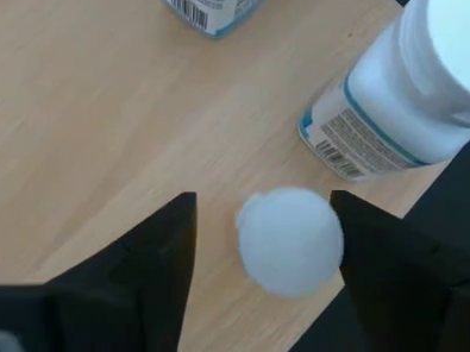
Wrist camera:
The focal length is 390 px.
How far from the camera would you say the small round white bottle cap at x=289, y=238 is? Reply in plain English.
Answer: 8.9 cm from the camera.
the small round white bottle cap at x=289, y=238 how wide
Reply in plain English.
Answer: I'd say 2.5 cm.
